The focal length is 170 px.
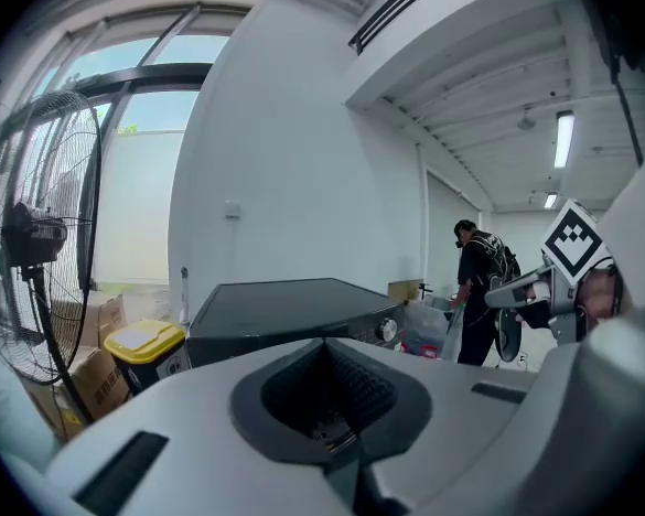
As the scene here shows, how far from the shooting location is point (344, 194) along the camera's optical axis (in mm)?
1246

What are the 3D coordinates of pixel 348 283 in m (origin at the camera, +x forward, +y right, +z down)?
(0.774, 0.125, 0.123)

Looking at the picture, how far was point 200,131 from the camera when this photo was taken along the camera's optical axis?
29.61 inches

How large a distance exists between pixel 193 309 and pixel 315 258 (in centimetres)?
85.1

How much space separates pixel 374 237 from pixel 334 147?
823 millimetres

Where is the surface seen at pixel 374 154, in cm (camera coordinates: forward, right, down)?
(137.3, 48.3, -96.4)

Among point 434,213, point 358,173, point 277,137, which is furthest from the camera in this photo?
point 434,213

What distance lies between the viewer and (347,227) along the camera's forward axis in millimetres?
1277

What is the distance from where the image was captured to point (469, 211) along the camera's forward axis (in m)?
3.013

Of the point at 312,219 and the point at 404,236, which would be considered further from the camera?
the point at 404,236

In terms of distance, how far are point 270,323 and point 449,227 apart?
3117 millimetres

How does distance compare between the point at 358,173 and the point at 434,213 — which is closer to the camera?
the point at 358,173

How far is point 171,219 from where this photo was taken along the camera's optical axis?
0.742m

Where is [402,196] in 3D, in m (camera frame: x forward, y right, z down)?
(1.587, 0.841, -0.642)

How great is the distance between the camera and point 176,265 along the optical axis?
76.9 centimetres

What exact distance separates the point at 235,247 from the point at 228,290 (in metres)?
0.399

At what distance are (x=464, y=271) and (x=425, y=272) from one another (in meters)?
0.691

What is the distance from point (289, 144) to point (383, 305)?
1.159 m

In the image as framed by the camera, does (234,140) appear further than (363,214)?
No

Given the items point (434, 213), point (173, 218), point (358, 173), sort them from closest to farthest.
point (173, 218), point (358, 173), point (434, 213)

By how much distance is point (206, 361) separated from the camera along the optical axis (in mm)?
253

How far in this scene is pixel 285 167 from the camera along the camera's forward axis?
102.2cm

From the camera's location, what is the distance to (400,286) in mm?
1613
